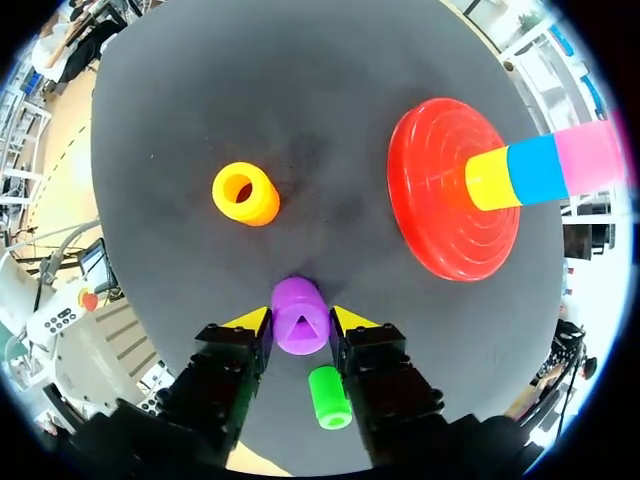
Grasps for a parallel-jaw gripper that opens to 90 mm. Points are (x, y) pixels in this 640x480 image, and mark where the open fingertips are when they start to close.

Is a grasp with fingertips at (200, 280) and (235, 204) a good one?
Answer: No

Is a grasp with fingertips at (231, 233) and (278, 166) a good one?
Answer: Yes

